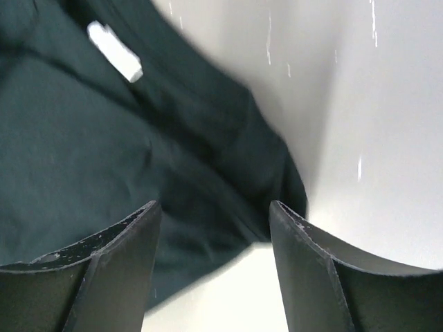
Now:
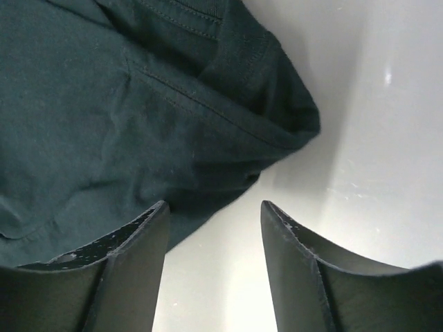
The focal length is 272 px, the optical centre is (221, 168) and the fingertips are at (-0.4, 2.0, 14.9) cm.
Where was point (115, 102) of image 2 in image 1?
[132, 172]
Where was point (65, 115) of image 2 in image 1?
[76, 174]
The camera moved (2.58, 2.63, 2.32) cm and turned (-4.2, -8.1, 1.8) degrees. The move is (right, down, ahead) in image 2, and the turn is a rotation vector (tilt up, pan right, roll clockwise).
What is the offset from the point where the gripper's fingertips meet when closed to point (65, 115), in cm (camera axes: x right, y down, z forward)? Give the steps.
Match in image 1: (76, 174)
Lens distortion: small
Without the rotation = (76, 174) rotated by (4.2, 8.1, -1.8) degrees = (122, 158)
Disparity in x = 122 − 65 = 57 px
Pixels from centre = 122 − 221 = -99 px
Depth = (focal length × move right − pixels from centre × move ahead) / disparity = (272 × 2.58 − (-99) × 2.32) / 57 = (701.76 − (-229.68)) / 57 = 931.44 / 57 = 16.3 cm
Right of the camera = (x − centre x) × depth / focal length = (65 − 221) × 16.3 / 272 = -9.3 cm
Down from the camera = (y − centre y) × depth / focal length = (115 − 168) × 16.3 / 272 = -3.2 cm
From the fingertips = (right, down, depth) − fingertips = (-9.3, -3.2, 16.3) − (-0.4, 2.0, 14.9) = (-8.9, -5.2, 1.4) cm
Is that point where the fingertips would close? no
